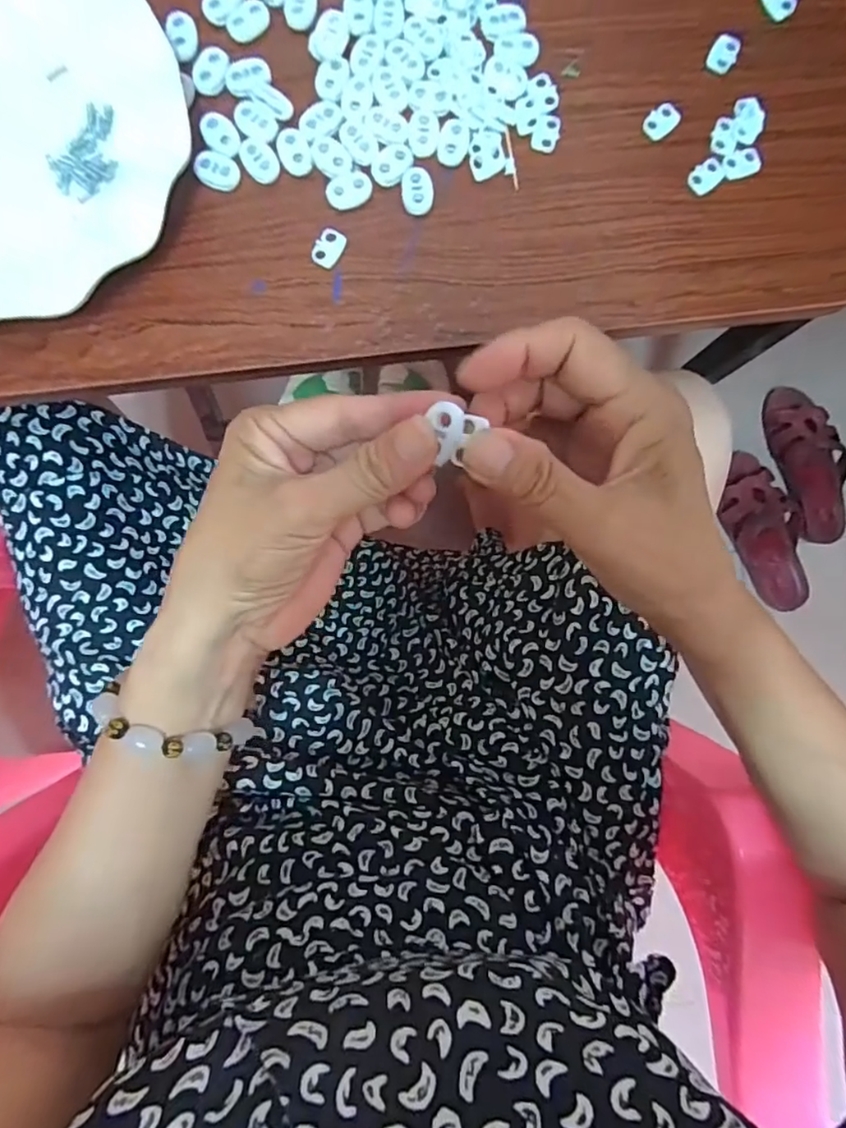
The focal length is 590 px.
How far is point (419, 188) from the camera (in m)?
0.29
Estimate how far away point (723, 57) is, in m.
0.30
